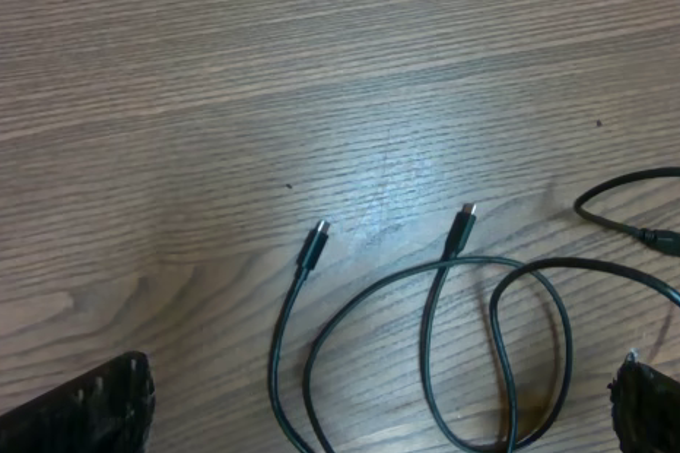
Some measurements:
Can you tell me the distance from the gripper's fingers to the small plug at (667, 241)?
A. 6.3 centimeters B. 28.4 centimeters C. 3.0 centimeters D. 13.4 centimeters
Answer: B. 28.4 centimeters
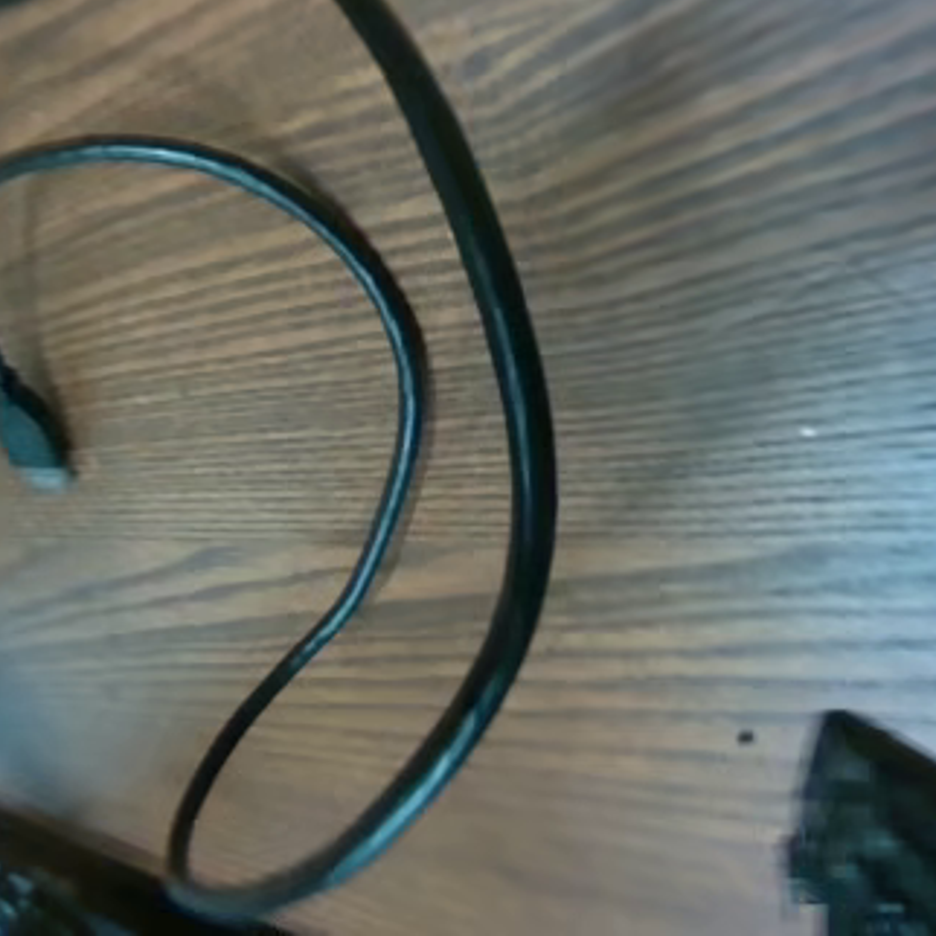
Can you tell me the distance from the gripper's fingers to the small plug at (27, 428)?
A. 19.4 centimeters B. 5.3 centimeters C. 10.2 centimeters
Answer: A. 19.4 centimeters
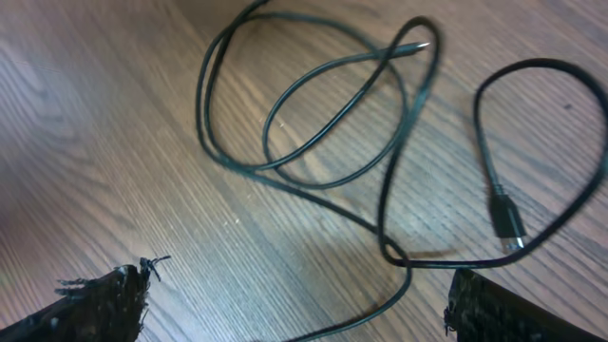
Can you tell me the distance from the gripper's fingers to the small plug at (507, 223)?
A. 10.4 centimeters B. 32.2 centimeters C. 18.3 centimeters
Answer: C. 18.3 centimeters
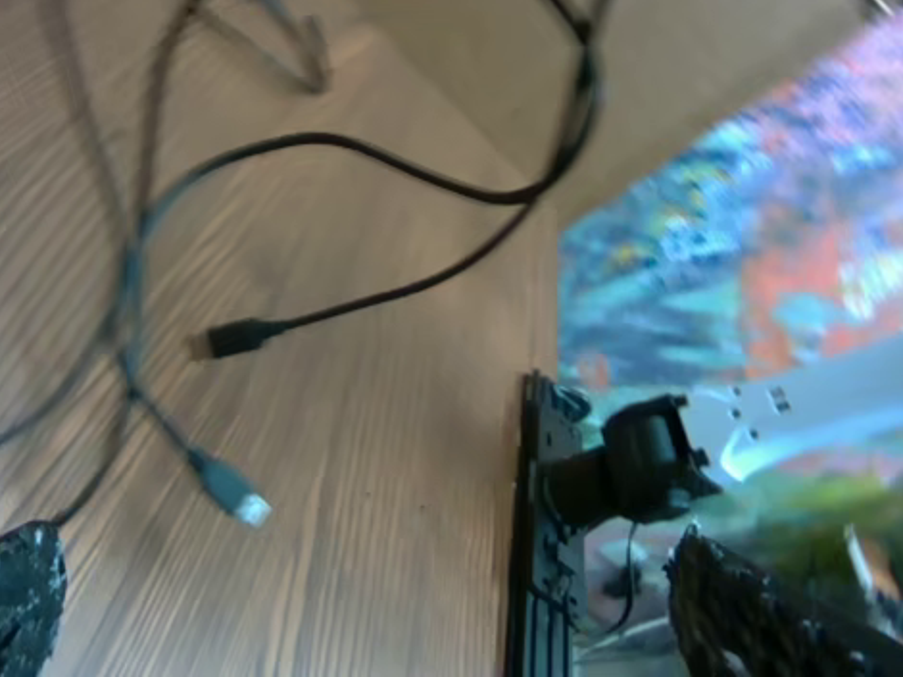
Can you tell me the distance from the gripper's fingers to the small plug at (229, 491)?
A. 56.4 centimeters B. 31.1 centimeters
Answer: B. 31.1 centimeters
